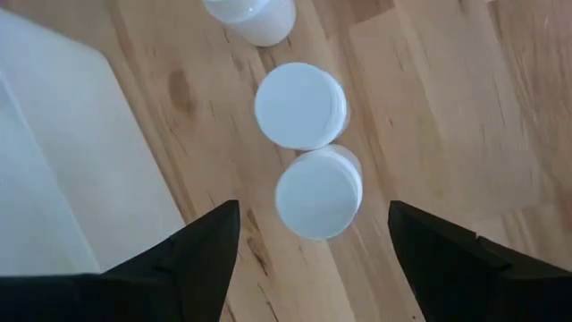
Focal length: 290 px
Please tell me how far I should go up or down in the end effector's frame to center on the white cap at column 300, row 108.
up by 0.034 m
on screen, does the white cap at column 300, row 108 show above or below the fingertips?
above
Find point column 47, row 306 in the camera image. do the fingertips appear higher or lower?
higher
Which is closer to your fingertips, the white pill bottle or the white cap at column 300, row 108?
white cap
